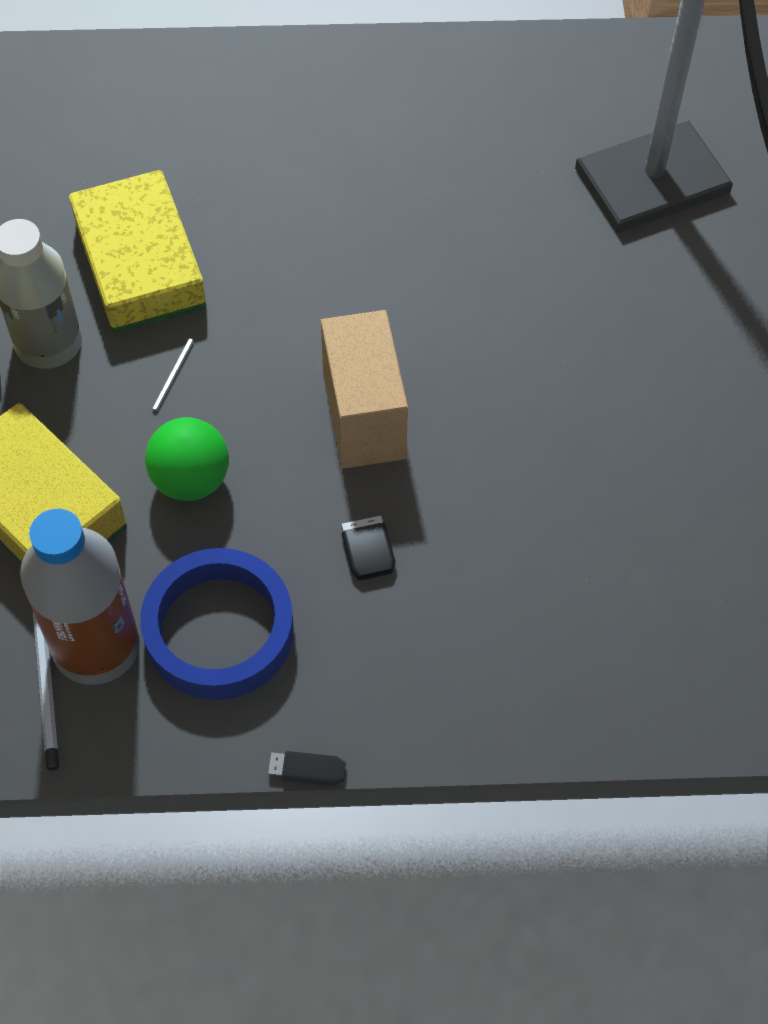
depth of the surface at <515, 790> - 103.7 cm.
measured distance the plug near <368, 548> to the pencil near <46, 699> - 23.3 cm.
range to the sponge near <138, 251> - 119.1 cm.
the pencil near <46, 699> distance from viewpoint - 105.0 cm.
